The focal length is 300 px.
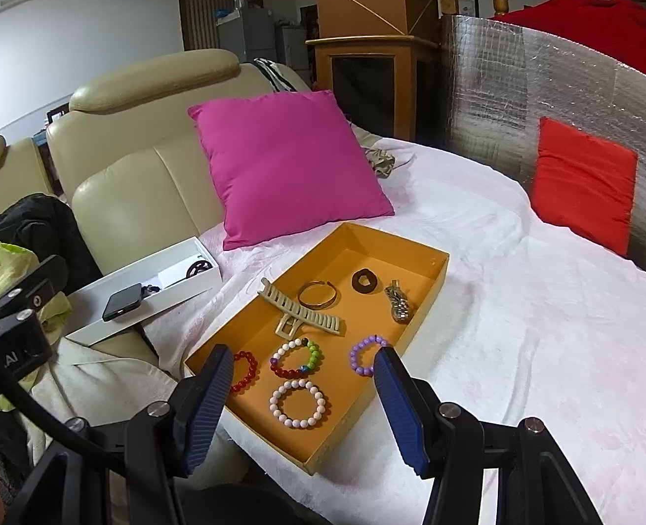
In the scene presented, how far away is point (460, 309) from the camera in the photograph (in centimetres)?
43.7

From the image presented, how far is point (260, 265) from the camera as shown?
0.551m

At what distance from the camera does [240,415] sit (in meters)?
0.328

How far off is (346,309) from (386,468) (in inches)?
9.33

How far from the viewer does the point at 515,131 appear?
886mm

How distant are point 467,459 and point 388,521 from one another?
0.295m

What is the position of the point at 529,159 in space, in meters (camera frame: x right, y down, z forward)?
(0.784, -0.387, 0.900)

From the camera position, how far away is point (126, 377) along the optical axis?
362 millimetres

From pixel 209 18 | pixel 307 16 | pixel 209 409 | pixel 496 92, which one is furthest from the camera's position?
pixel 307 16

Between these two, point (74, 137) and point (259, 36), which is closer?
point (74, 137)

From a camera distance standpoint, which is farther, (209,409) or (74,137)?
(74,137)

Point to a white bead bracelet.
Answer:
[298,403]

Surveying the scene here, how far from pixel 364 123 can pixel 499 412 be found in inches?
42.06

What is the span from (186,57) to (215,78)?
4.56 inches

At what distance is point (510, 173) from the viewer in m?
0.981

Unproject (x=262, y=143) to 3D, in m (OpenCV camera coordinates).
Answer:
(-0.122, -0.245, 0.582)

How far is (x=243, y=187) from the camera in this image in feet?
1.867

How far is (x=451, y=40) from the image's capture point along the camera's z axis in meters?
0.828
